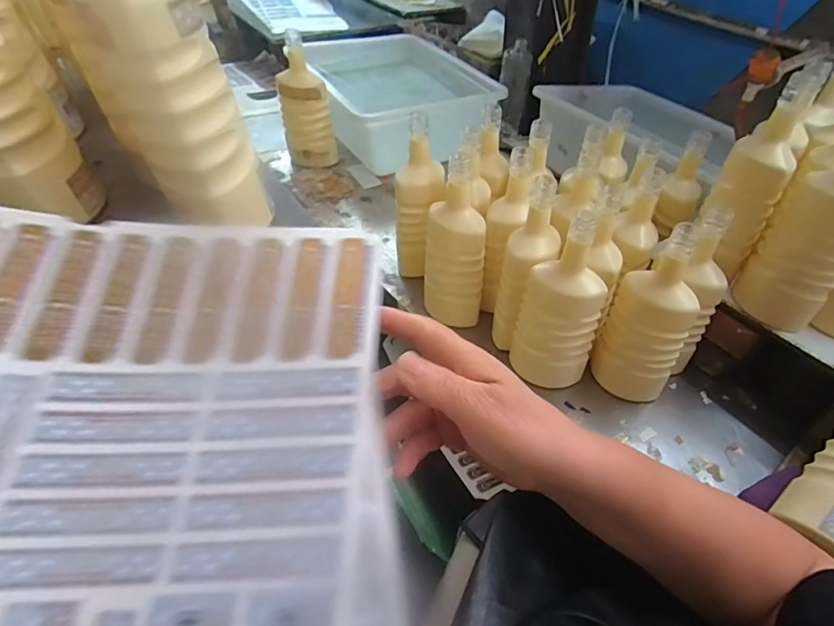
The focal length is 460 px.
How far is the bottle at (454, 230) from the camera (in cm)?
65.9
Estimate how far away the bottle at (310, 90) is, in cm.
98.6
